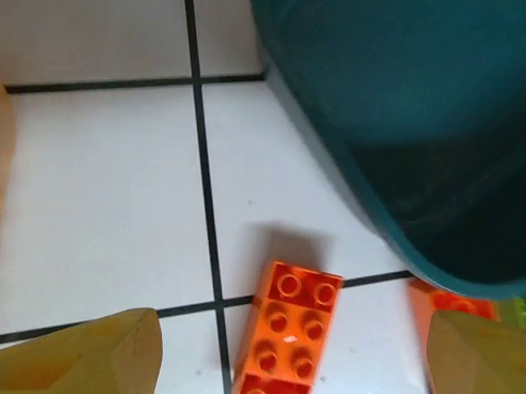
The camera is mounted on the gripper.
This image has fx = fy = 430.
Aligning the fingers with the orange brick, as seen in the wrist camera, takes a vertical move of 7.3 centimetres down.
The left/right displacement of the orange brick relative to the tool tip is 0.3 centimetres to the left.
Depth-wise, along the approach, the orange brick lies in front of the fingers by 5.5 centimetres.
